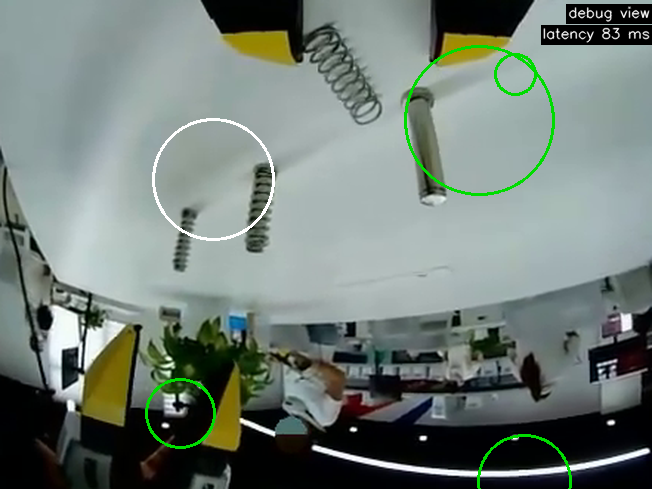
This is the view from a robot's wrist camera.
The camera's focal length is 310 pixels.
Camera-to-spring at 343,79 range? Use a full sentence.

The spring at 343,79 sits 130 mm from the camera.

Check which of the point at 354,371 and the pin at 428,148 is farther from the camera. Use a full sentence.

As for the point at 354,371 and the pin at 428,148, the farther away is the point at 354,371.

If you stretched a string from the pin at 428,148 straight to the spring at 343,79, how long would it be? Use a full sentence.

A string stretched from the pin at 428,148 to the spring at 343,79 would measure 51 mm.

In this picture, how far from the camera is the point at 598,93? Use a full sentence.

By my estimate, the point at 598,93 is 109 mm from the camera.

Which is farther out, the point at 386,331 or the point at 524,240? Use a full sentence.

Of the two, the point at 386,331 and the point at 524,240, the farther is the point at 386,331.

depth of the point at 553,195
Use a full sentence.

Seen from the camera, the point at 553,195 lies at a depth of 226 mm.

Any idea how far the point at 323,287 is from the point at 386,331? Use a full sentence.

The point at 323,287 and the point at 386,331 are 2151 mm apart.

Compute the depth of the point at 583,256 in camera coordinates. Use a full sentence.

The point at 583,256 is at a depth of 423 mm.

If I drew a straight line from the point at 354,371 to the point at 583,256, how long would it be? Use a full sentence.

The actual distance between the point at 354,371 and the point at 583,256 is close to 5667 mm.

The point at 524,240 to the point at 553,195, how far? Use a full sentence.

The estimated distance from the point at 553,195 to the point at 524,240 is 125 mm.

